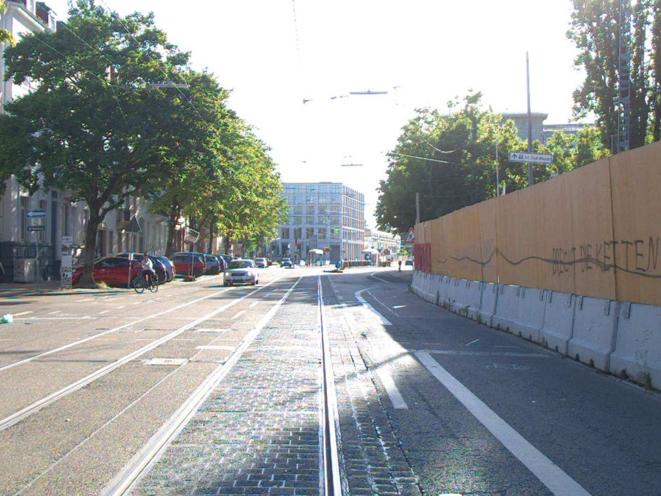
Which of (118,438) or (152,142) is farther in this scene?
(152,142)

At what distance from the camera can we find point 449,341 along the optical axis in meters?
15.4

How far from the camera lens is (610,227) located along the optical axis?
12.2 meters

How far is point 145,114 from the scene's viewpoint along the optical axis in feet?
116

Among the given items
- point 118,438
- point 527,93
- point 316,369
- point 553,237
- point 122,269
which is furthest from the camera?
point 122,269

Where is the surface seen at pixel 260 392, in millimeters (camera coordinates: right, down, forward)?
(-780, 1540, 9218)

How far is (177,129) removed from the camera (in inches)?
1410

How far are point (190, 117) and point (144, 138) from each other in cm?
523

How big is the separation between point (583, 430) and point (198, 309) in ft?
55.8

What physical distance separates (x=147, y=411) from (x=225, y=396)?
1.19m

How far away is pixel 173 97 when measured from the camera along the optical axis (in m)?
38.3

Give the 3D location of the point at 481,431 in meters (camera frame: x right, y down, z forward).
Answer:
(1.35, 1.56, 7.36)

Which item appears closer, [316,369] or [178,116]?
[316,369]

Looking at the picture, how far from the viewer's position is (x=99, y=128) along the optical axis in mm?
32899

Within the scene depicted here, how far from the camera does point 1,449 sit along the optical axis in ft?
20.9

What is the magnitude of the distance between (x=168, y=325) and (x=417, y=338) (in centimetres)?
559

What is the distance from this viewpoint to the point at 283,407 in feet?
27.0

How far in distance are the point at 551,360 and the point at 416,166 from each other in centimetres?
5110

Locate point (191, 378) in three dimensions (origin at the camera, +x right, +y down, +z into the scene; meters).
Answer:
(-1.72, 1.53, 10.22)

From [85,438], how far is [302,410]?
2.24 m

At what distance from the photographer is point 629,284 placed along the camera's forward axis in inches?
459

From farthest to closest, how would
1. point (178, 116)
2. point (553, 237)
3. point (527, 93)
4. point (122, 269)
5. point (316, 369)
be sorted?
point (122, 269)
point (178, 116)
point (527, 93)
point (553, 237)
point (316, 369)

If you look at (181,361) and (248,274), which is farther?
(248,274)
